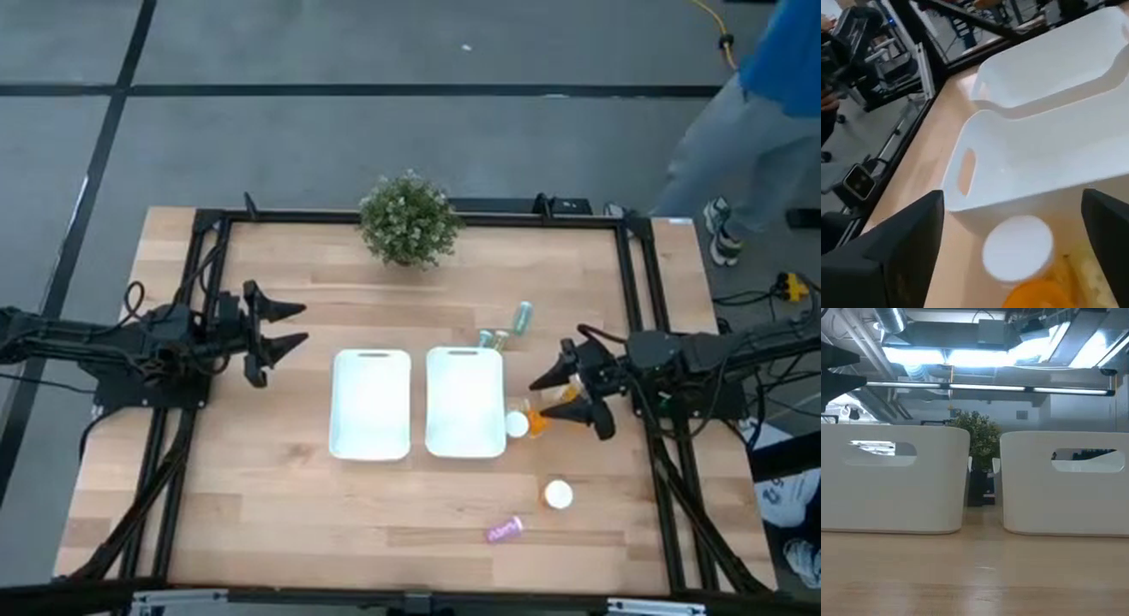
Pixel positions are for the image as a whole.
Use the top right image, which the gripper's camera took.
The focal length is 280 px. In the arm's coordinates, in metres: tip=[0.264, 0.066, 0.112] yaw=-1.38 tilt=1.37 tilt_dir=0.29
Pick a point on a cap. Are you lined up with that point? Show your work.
Cap: at (1017, 247)
Where the gripper would land if it went straight down: (1070, 288)
Offset right in the picture ≈ -0.025 m
Offset up in the picture ≈ 0.030 m
Picture right, in the arm's axes = (cos(yaw), sin(yaw)) = (cos(-1.38), sin(-1.38)) = (0.190, -0.982)
Picture up, in the arm's axes = (-sin(yaw), cos(yaw)) = (0.982, 0.190)
Move = offset right * picture right + offset up * picture up = -0.025 * (0.190, -0.982) + 0.030 * (0.982, 0.190) = (0.025, 0.030) m
Goal = tip + move = (0.264, 0.066) + (0.025, 0.030) = (0.289, 0.096) m
Length of the move = sqrt(0.025^2 + 0.030^2) = 0.039 m
Lined up (within 0.02 m)? 0.039 >= 0.02, so no
